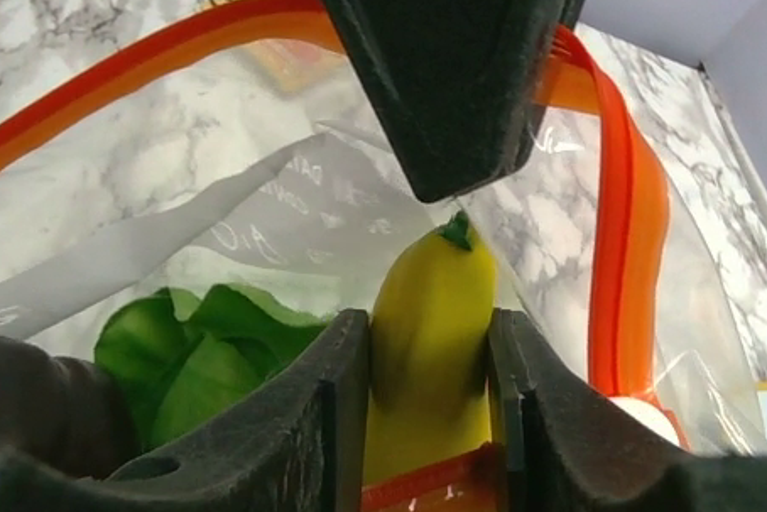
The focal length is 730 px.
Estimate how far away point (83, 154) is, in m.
0.362
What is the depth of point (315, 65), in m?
0.477
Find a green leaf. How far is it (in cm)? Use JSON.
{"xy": [215, 381], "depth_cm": 17.3}
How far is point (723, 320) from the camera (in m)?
0.527
